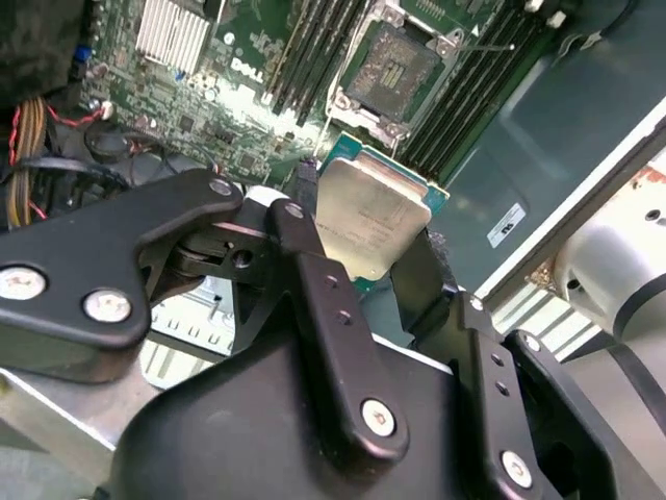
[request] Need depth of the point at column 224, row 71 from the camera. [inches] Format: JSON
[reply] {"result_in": 12.6}
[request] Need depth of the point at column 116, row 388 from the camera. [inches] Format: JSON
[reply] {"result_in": 2.5}
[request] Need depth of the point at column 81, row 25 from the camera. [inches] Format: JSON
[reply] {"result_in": 11.8}
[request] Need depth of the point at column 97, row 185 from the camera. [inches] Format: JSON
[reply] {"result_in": 12.3}
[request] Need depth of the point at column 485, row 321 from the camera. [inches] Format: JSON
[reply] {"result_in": 4.5}
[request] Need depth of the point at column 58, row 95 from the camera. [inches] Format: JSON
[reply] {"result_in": 12.0}
